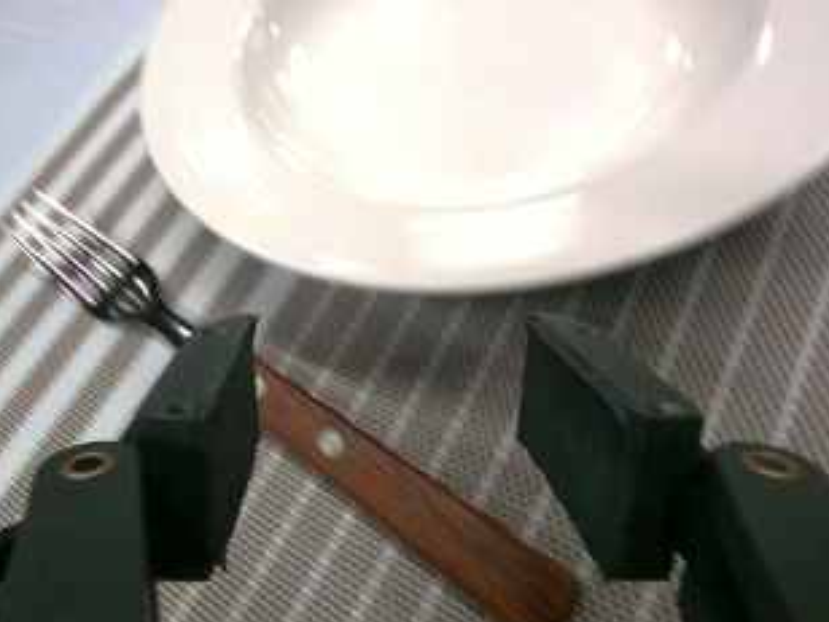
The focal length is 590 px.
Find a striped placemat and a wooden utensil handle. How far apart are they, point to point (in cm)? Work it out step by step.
Striped placemat: pixel (765, 316), depth ≈ 14.0 cm
Wooden utensil handle: pixel (518, 582), depth ≈ 12.2 cm
Gap in the image plane ≈ 8.6 cm
Depth gap = 14.0 − 12.2 = 1.8 cm
Total distance = √(gap in the image plane² + depth gap²) = √(8.6² + 1.8²) = 8.8 cm
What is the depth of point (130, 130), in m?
0.24
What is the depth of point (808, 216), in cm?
14.9
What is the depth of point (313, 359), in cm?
16.5
